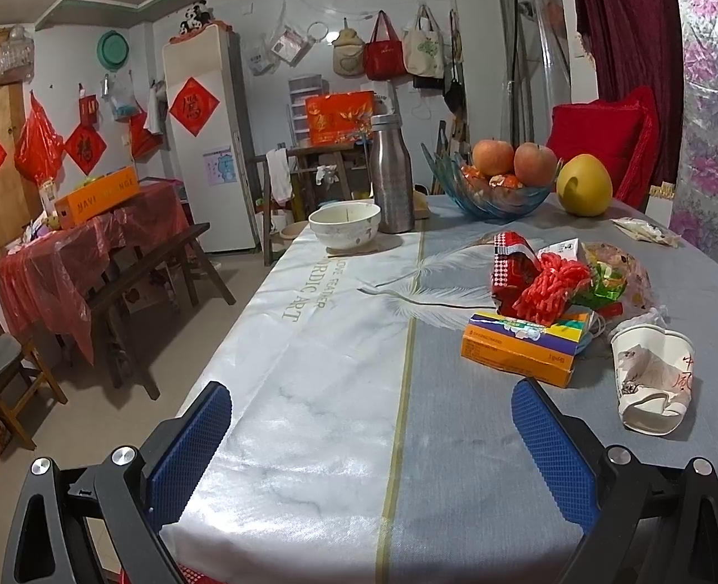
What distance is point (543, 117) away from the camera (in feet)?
6.67

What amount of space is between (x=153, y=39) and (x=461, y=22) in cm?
251.2

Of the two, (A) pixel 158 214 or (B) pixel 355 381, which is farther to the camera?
(A) pixel 158 214

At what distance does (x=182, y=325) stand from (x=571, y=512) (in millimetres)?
2028

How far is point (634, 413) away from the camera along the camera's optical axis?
181mm

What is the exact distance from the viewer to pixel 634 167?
0.73 m

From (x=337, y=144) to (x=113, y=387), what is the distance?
1905 millimetres

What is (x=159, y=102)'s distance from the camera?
209.9 centimetres

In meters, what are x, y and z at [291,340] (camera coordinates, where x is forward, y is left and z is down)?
(0.356, 0.071, 0.051)

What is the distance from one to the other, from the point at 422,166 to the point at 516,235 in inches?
92.72

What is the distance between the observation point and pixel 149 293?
1.98 m

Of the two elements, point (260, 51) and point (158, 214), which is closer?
point (158, 214)

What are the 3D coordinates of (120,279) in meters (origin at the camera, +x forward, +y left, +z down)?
(1.253, 1.057, -0.050)

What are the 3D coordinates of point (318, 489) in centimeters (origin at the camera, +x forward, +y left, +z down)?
(20.3, 2.9, 13.2)

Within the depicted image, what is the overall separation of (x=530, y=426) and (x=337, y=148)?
2.15 m

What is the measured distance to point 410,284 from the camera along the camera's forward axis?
42.7 centimetres

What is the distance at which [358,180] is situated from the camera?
2.21 metres

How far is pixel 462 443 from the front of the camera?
22.2 centimetres

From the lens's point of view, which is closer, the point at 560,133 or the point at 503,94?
the point at 560,133

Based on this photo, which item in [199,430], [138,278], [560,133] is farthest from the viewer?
[138,278]

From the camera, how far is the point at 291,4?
1866 millimetres

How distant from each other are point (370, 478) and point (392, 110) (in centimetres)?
240.9

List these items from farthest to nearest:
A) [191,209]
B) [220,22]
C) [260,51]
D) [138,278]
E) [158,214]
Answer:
1. [191,209]
2. [260,51]
3. [220,22]
4. [158,214]
5. [138,278]
